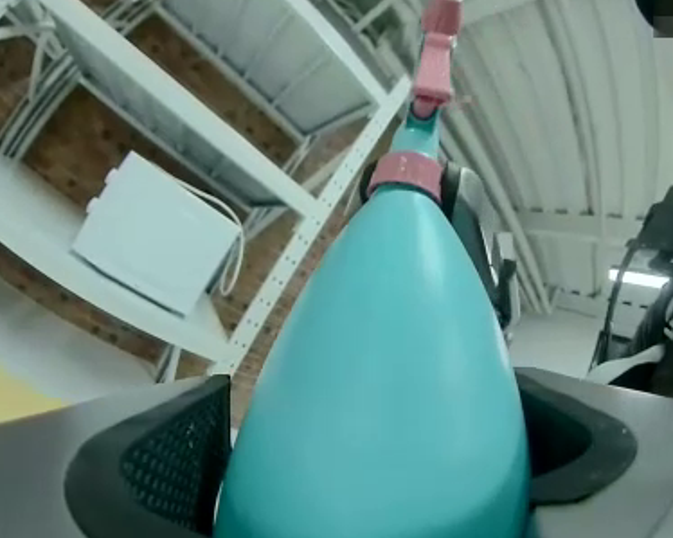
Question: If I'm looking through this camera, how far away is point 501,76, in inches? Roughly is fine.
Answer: 50 in

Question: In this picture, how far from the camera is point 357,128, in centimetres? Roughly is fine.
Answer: 150 cm

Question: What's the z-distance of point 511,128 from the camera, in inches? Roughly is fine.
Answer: 62 in

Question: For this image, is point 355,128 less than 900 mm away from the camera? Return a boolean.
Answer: false

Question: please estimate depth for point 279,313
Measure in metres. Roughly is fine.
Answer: 1.47 m

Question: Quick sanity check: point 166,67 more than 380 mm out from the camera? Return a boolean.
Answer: true

